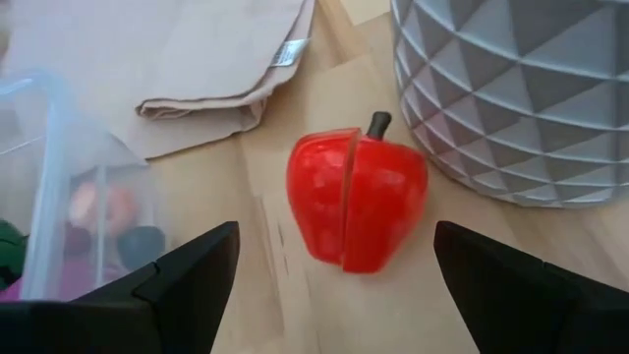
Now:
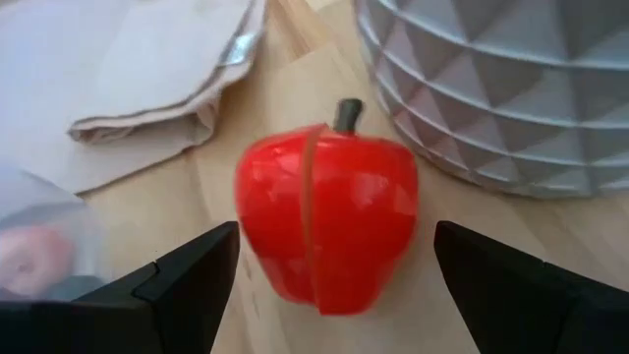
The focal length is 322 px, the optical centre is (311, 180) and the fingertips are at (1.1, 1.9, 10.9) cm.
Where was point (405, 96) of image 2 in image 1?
[424, 115]
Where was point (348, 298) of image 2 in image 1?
[364, 259]
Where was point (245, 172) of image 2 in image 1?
[296, 161]
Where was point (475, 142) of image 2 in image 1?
[473, 156]
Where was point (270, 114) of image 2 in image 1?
[310, 111]
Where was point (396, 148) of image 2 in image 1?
[413, 155]
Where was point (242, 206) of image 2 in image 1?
[292, 186]
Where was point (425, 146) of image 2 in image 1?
[435, 154]
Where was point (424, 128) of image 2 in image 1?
[436, 140]
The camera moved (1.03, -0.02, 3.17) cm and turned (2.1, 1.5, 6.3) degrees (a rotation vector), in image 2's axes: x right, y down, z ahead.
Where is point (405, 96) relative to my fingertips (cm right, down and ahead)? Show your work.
Same point in image 1: (424, 115)
Lens distortion: small
Without the rotation = (424, 115) rotated by (-2.1, -1.5, -6.3) degrees = (407, 116)
Shift in y = 116 - 96 = 20 px
Pixels from centre = 116 - 180 = -64 px
Depth = (focal length * move down - pixels from centre * move ahead) / shift = (322 * (-0.02) - (-64) * 3.17) / 20 = (-6.44 - (-202.88)) / 20 = 196.44 / 20 = 9.8 cm
Right of the camera = (x - centre x) * depth / focal length = (405 - 311) * 9.8 / 322 = 2.9 cm
Down from the camera = (y - centre y) * depth / focal length = (96 - 180) * 9.8 / 322 = -2.6 cm
Offset = (right, down, depth) - fingertips = (2.9, -2.6, 9.8) - (1.1, 1.9, 10.9) = (1.8, -4.5, -1.1) cm
Between the fingers? no
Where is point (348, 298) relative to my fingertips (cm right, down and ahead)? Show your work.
Same point in image 1: (364, 259)
Lens distortion: small
Without the rotation = (364, 259) rotated by (-2.1, -1.5, -6.3) degrees = (365, 265)
Shift in y = 265 - 298 = -33 px
Pixels from centre = 265 - 180 = 85 px
Depth = (focal length * move down - pixels from centre * move ahead) / shift = (322 * (-0.02) - 85 * 3.17) / (-33) = (-6.44 - 269.45) / (-33) = -275.89 / (-33) = 8.4 cm
Right of the camera = (x - centre x) * depth / focal length = (348 - 311) * 8.4 / 322 = 1.0 cm
Down from the camera = (y - centre y) * depth / focal length = (298 - 180) * 8.4 / 322 = 3.1 cm
Offset = (right, down, depth) - fingertips = (1.0, 3.1, 8.4) - (1.1, 1.9, 10.9) = (-0.1, 1.2, -2.5) cm
Between the fingers? maybe
